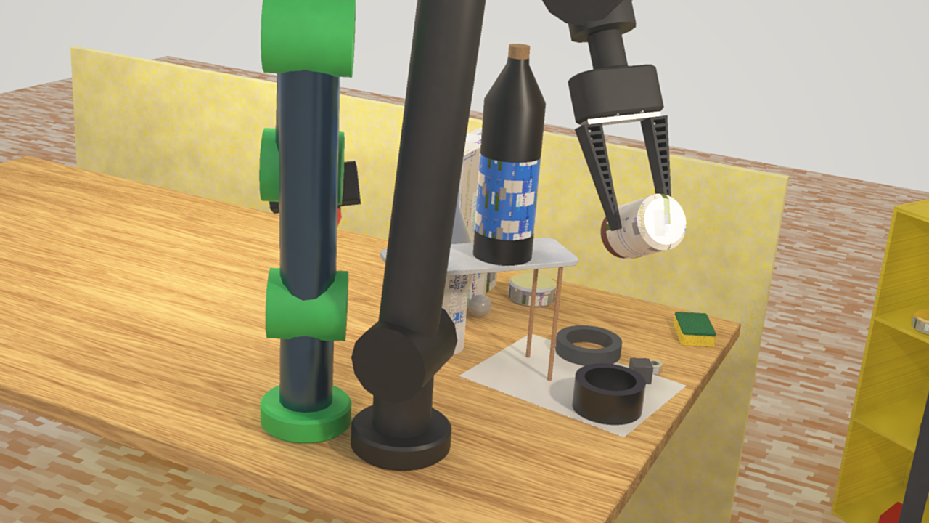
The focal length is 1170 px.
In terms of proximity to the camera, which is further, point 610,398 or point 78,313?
point 78,313

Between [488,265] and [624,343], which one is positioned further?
[624,343]

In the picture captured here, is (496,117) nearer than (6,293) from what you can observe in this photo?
Yes

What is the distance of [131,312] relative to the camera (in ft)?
6.351

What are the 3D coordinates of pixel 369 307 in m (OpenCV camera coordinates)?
(-0.165, 0.080, 2.020)

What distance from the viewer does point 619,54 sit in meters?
1.361

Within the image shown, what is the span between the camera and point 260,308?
1.987 metres

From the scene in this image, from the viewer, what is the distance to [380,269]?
7.180ft

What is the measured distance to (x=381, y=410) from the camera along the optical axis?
153.7 cm

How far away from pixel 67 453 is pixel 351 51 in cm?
205.8

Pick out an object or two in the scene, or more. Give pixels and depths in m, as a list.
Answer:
- can (524,290): 2.056 m
- sponge (694,329): 1.958 m

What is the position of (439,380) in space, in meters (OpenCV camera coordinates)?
(-0.038, 0.181, 1.777)

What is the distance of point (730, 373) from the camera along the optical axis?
2284 millimetres

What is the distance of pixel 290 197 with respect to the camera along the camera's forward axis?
4.758ft

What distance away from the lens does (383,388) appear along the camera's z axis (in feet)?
4.924

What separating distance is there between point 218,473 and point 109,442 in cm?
169.8

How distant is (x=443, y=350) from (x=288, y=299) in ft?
0.694

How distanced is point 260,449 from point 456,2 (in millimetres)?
646
